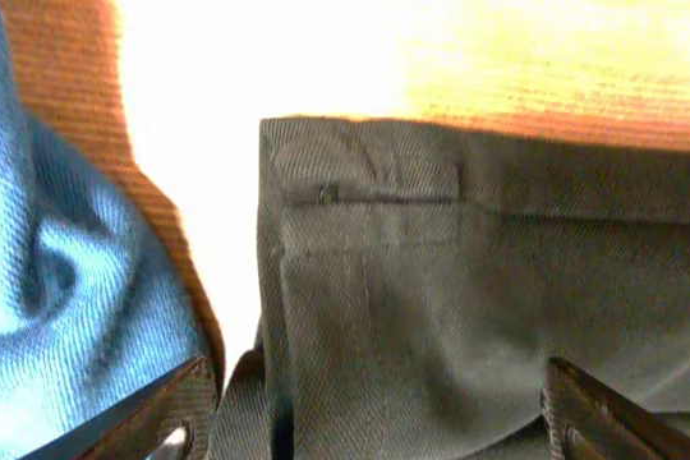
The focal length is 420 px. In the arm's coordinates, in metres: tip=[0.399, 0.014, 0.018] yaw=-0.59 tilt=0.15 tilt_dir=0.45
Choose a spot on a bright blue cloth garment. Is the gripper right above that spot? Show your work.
Bright blue cloth garment: pixel (83, 321)
Spot straight below the gripper: (377, 377)
Error right in the image ≈ -0.064 m
Error up in the image ≈ 0.015 m
Image right, in the arm's axes = (cos(yaw), sin(yaw)) = (cos(-0.59), sin(-0.59)) = (0.831, -0.556)
Image up, in the arm's axes = (-sin(yaw), cos(yaw)) = (0.556, 0.831)
Move = error right × image right + error up × image up = -0.064 × (0.831, -0.556) + 0.015 × (0.556, 0.831) = (-0.045, 0.048) m
New position = tip + move = (0.399, 0.014) + (-0.045, 0.048) = (0.354, 0.062) m
Distance to move = √((-0.045)² + 0.048²) = 0.066 m
Lined up (within 0.02 m)? 0.066 ≥ 0.02, so no
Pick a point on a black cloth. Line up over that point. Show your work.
Black cloth: pixel (475, 253)
Spot straight below the gripper: (377, 377)
Error right in the image ≈ 0.024 m
Error up in the image ≈ 0.026 m
Image right, in the arm's axes = (cos(yaw), sin(yaw)) = (cos(-0.59), sin(-0.59)) = (0.831, -0.556)
Image up, in the arm's axes = (-sin(yaw), cos(yaw)) = (0.556, 0.831)
Move = error right × image right + error up × image up = 0.024 × (0.831, -0.556) + 0.026 × (0.556, 0.831) = (0.034, 0.008) m
New position = tip + move = (0.399, 0.014) + (0.034, 0.008) = (0.433, 0.022) m
Distance to move = √(0.034² + 0.008²) = 0.035 m
Lined up before moving (within 0.02 m)? 0.035 ≥ 0.02, so no
